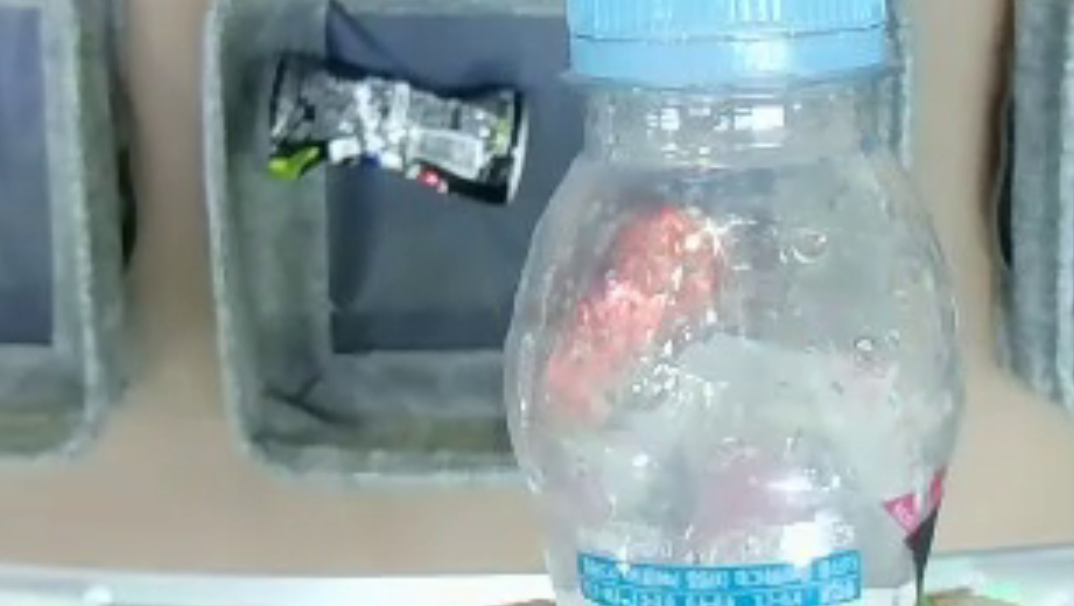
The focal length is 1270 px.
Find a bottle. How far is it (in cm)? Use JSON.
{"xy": [736, 380], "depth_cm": 10.0}
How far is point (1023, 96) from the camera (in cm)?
57.4
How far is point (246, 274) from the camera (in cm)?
52.1
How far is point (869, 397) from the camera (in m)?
0.103
